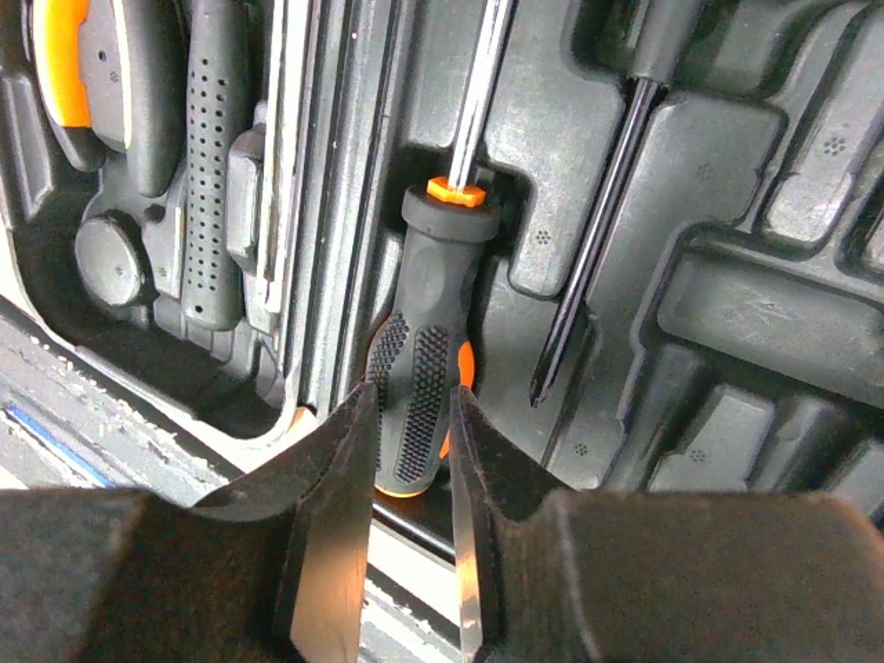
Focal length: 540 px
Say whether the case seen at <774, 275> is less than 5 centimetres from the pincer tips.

Nope

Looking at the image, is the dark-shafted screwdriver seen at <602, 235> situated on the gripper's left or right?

right

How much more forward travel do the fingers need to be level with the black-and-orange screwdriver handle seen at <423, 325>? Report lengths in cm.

1.0

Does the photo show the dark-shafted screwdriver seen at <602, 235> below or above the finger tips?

Above

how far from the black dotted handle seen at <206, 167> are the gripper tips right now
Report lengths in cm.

9.4

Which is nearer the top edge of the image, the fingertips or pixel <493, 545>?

The fingertips

